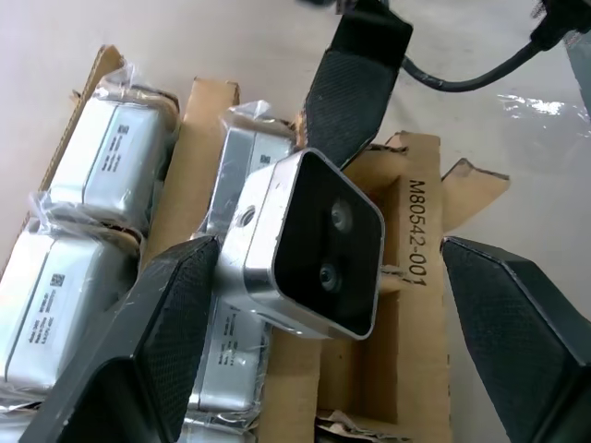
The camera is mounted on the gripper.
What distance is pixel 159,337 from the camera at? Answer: Around 2.4 in.
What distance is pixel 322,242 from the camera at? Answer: Around 3.6 in.
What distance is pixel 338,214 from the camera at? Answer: Around 3.8 in.
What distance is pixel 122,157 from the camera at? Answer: Around 4.6 in.
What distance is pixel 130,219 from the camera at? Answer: Around 4.5 in.
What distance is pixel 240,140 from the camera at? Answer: Around 4.9 in.
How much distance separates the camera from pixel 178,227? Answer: I'd say 4.9 in.
